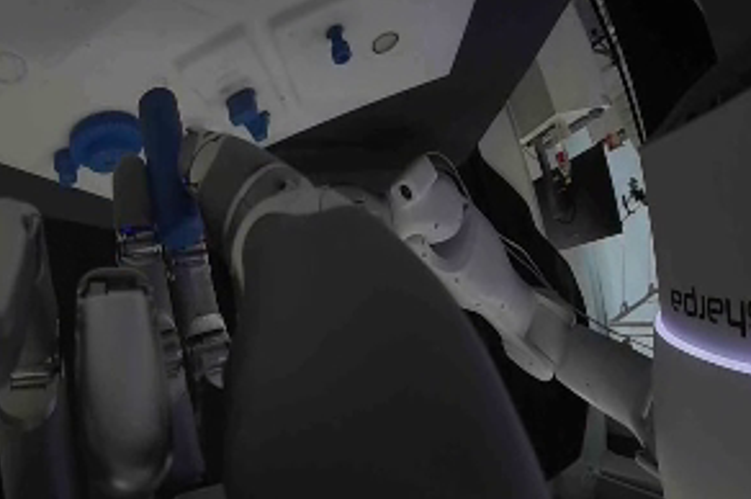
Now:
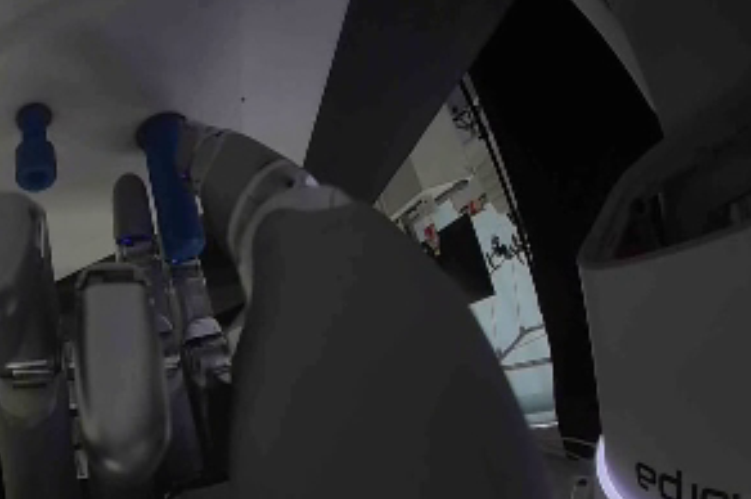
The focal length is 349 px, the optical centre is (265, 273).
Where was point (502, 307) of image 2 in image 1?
[634, 258]
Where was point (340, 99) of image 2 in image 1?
[477, 24]
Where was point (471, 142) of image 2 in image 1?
[610, 70]
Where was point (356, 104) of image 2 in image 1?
[487, 27]
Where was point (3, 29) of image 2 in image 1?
out of view
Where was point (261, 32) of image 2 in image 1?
out of view
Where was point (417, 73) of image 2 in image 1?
[527, 8]
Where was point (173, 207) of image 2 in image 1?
moved
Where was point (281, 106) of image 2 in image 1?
[443, 28]
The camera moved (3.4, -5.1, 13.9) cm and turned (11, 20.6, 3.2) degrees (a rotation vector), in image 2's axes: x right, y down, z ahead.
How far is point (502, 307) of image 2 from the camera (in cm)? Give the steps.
Same point in image 1: (634, 258)
Lens distortion: too large to triangulate
Estimated depth ≈ 332.2 cm
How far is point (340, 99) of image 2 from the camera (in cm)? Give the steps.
Same point in image 1: (477, 24)
Lens distortion: too large to triangulate
Estimated depth ≈ 18.2 cm
